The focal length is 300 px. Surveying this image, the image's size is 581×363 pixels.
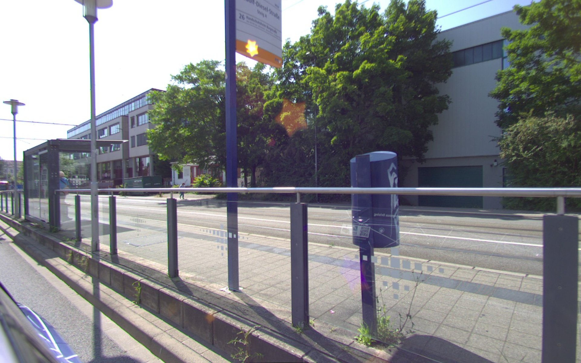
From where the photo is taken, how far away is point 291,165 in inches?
823

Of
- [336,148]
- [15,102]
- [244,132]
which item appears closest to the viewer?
[15,102]

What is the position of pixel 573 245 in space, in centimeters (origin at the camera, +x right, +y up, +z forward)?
(484, -106, 508)

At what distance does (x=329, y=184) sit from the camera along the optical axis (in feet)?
6.69

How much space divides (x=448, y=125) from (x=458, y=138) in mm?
1075

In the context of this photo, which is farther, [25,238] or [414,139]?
[414,139]

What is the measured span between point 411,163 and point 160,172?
3789 centimetres

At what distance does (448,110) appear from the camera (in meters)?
20.0

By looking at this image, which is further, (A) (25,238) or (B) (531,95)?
(B) (531,95)

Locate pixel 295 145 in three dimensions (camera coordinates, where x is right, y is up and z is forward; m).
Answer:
(0.64, 2.26, 20.03)

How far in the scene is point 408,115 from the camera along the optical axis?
17.7m

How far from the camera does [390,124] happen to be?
17201mm

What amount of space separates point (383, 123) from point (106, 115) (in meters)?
71.2

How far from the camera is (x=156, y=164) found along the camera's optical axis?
53.2m

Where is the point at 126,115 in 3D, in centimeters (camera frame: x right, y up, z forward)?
(-3406, 1355, 6428)

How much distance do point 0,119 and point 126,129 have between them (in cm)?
3462

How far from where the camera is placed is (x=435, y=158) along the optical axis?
2075cm

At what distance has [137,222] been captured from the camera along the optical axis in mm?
8474

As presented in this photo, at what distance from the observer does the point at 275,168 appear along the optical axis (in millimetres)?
21648

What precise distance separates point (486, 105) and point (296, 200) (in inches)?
519

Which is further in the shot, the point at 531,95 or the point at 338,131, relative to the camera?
the point at 338,131

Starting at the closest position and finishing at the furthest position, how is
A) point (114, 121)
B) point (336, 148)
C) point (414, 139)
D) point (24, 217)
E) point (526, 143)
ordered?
point (24, 217)
point (526, 143)
point (336, 148)
point (414, 139)
point (114, 121)

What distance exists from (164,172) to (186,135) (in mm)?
22971
